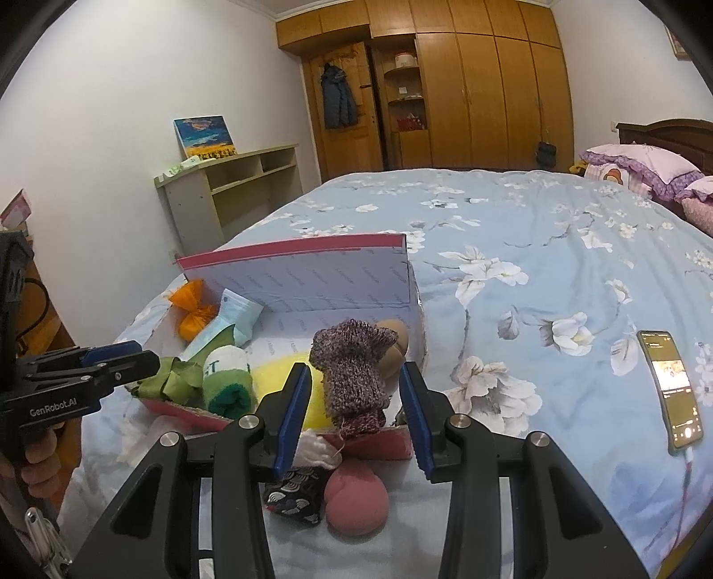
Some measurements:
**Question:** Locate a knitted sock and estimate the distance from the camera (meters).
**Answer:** (x=352, y=374), 0.14 meters

